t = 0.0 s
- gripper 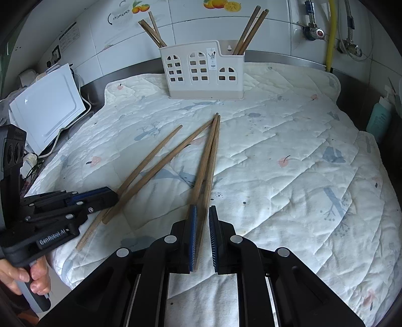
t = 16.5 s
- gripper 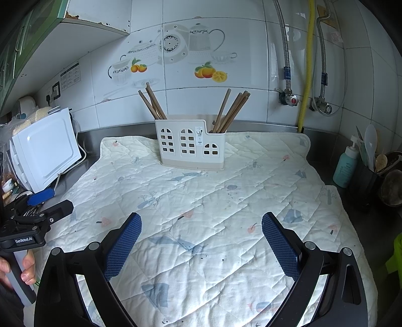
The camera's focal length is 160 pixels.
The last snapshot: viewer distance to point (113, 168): 46.4 centimeters.
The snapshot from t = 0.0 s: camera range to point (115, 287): 4.3 centimeters.
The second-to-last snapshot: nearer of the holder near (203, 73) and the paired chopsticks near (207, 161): The paired chopsticks.
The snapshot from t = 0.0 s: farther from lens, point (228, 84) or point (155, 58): Point (155, 58).
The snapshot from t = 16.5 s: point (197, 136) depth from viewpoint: 38.8 centimeters.
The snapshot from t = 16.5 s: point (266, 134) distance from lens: 44.6 centimeters.
